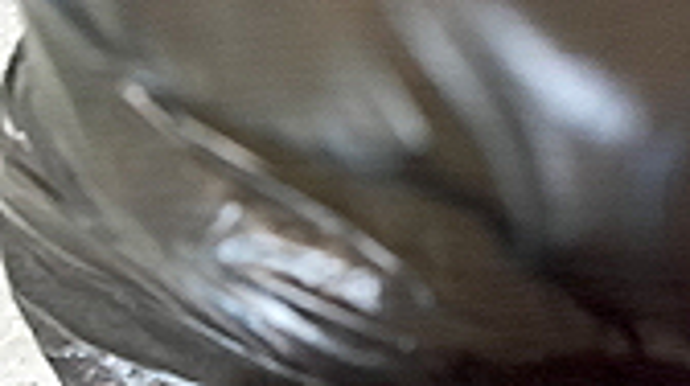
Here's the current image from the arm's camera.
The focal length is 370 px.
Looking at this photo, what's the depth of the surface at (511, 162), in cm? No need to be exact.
roughly 9 cm
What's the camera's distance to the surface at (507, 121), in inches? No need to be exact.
roughly 3 in
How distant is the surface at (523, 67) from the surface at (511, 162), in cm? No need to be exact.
roughly 2 cm
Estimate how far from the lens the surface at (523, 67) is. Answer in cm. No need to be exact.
roughly 8 cm
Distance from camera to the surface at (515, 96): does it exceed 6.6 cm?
yep
